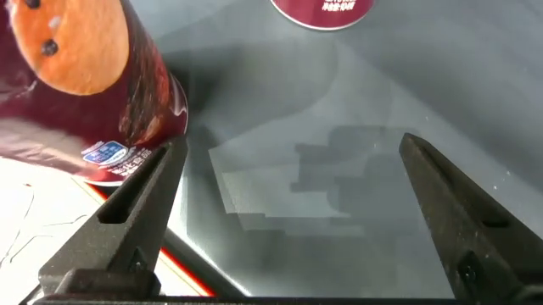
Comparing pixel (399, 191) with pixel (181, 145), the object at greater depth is pixel (399, 191).
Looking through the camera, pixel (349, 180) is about 140 mm away.
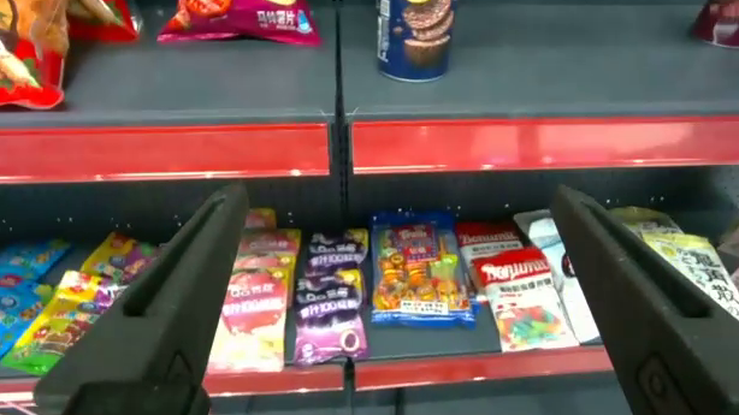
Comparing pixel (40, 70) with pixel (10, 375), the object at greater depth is pixel (10, 375).
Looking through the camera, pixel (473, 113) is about 304 mm away.
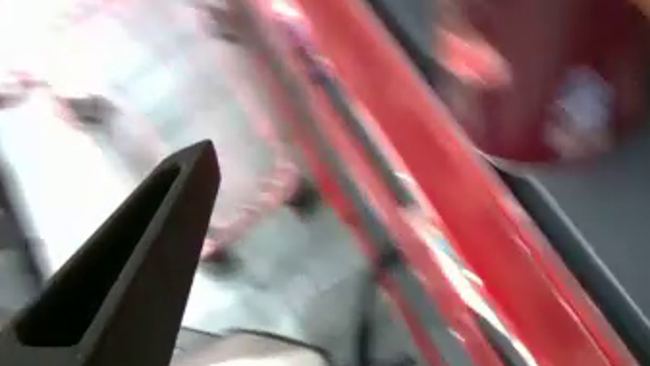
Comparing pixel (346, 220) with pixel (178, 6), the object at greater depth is pixel (178, 6).
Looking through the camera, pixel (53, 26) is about 1620 mm away.
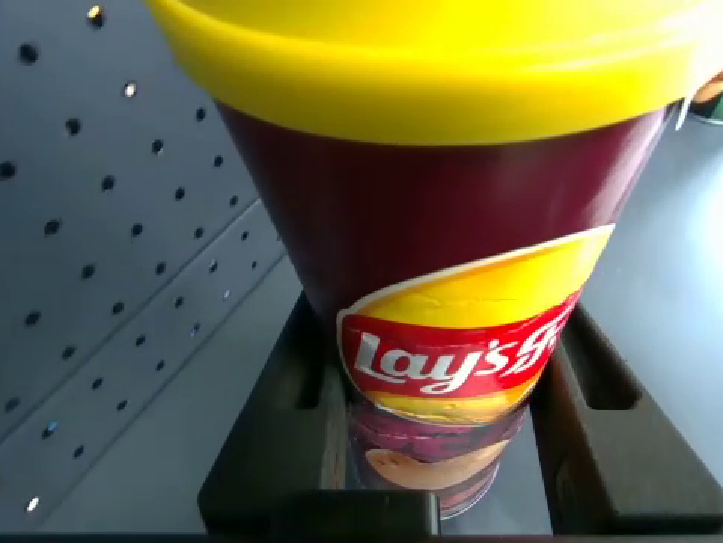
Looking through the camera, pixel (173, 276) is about 256 mm away.
